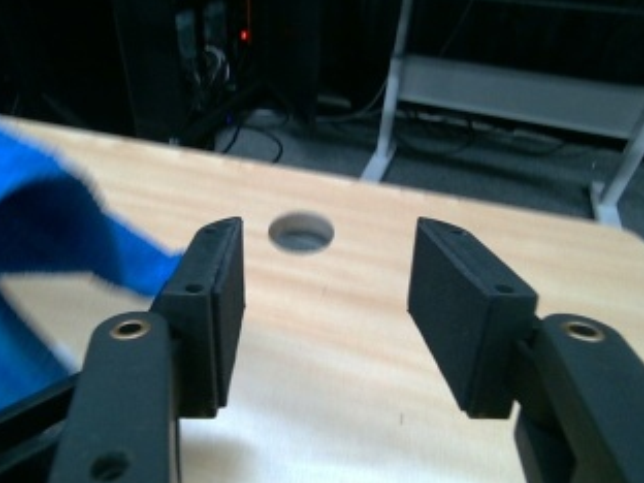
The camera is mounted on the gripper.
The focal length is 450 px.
Is it pixel (597, 67) or pixel (69, 151) that's farther from the camera? -> pixel (597, 67)
What's the camera depth reading for pixel (114, 129) in feet? -> 4.8 ft
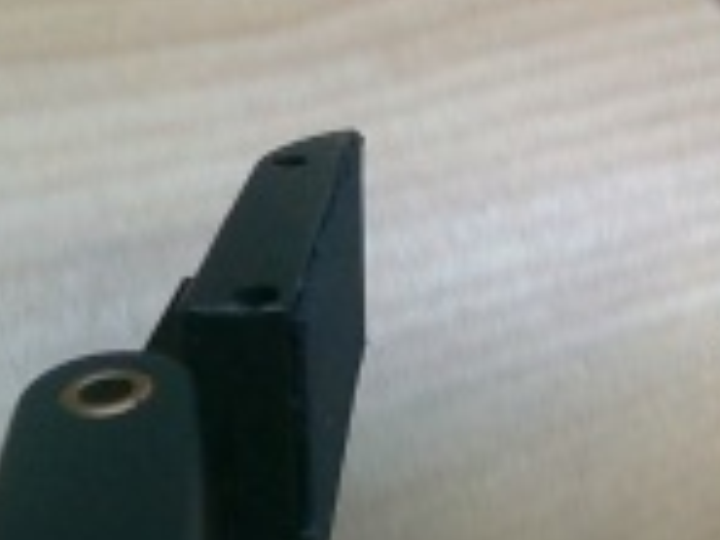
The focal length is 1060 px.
Is it pixel (391, 197) or pixel (342, 518) that's farther from the camera? -> pixel (391, 197)
What's the camera depth reading for pixel (474, 440) in feet? -> 0.4 ft
